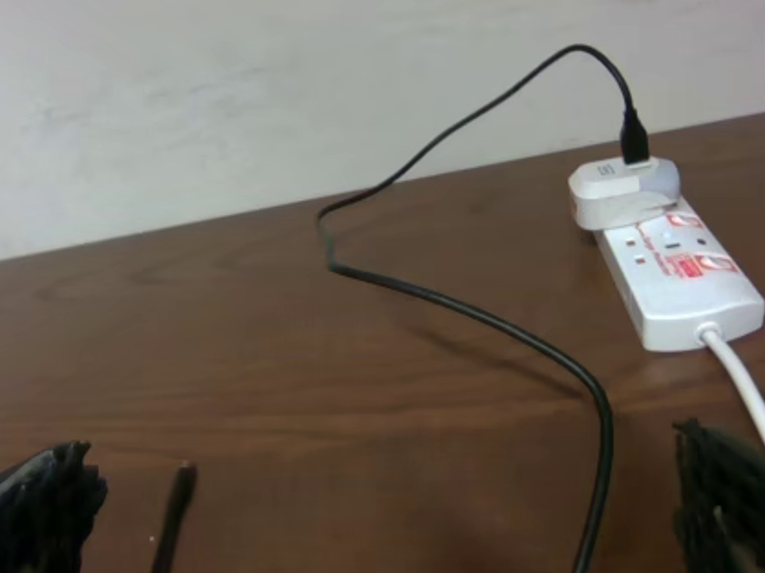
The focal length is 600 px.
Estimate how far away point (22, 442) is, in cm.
40.6
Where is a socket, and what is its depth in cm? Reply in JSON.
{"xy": [681, 281], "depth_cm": 33.7}
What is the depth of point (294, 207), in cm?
63.1
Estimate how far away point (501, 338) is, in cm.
37.2
